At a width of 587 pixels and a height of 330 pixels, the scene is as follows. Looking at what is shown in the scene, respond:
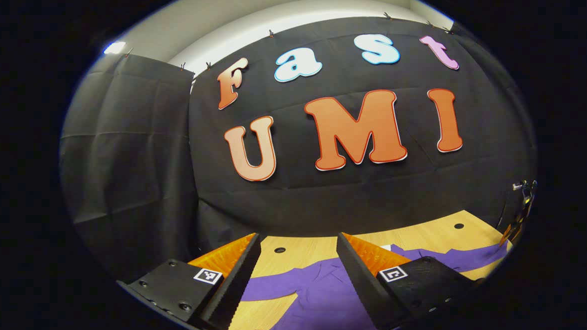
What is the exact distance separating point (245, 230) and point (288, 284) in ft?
2.012

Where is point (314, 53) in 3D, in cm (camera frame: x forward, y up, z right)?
(60.5, 62.5, 9.9)

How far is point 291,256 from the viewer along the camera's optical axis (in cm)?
63.3

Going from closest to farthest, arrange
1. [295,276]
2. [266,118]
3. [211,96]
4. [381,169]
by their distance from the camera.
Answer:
[295,276] → [381,169] → [266,118] → [211,96]

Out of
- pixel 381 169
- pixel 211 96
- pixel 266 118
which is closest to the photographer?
pixel 381 169

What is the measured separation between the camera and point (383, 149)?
55.9cm

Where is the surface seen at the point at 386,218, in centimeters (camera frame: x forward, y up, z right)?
(63.2, -28.8, 43.9)

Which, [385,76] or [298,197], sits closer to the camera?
[385,76]

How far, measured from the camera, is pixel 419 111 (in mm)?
474

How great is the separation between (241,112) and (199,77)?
2.329 feet

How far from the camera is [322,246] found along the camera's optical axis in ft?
2.256

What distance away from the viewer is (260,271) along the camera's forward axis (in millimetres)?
520

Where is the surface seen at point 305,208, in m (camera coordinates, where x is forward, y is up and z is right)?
(0.760, -0.241, 0.056)

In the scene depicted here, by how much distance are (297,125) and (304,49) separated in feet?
1.589

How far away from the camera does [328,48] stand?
0.572 meters

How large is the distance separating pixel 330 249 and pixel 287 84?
0.915 m

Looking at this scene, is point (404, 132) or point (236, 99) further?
point (236, 99)

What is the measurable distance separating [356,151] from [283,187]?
0.394 metres

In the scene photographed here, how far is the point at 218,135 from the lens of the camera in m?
0.908

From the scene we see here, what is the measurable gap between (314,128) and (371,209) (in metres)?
0.488

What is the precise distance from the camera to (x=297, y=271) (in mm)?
497

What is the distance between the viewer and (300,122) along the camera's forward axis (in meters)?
0.682

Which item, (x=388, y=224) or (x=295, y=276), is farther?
(x=388, y=224)
